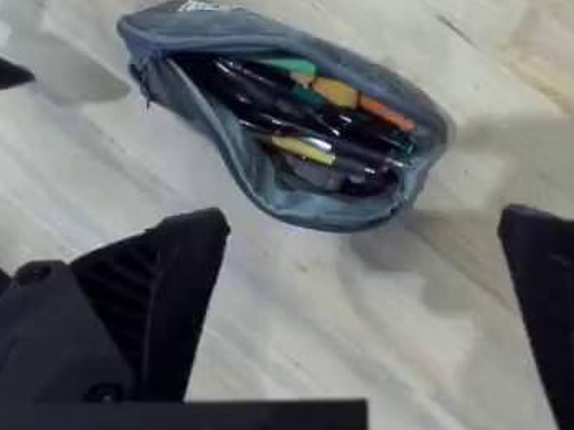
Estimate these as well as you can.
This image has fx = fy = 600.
Which is at less depth: the bag @ (x=286, y=117) or the point at (x=70, y=93)? the bag @ (x=286, y=117)
I want to know how far the point at (x=470, y=35) is from the camera. No need to be exact. Don't use digits. forty-one centimetres
camera-to-point at (x=63, y=5) minus camera-to-point at (x=165, y=58)? No need to be exact. Don't use digits. eleven centimetres
